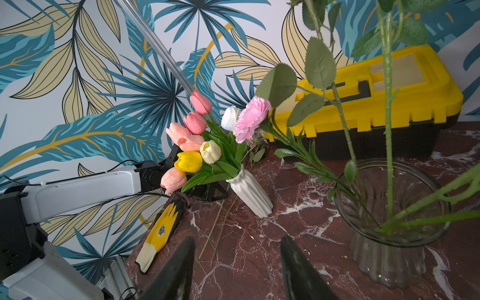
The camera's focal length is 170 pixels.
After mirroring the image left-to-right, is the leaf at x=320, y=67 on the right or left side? left
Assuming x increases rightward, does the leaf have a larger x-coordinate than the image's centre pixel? yes
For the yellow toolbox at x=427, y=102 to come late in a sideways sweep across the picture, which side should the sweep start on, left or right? left
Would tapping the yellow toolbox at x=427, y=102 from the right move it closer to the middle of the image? yes
